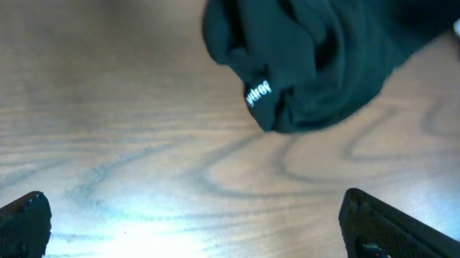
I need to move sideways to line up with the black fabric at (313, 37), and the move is 10.9 cm to the right.
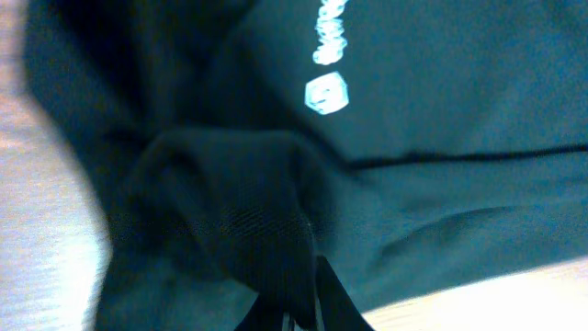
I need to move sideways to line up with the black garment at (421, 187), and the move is 8.6 cm to the right.
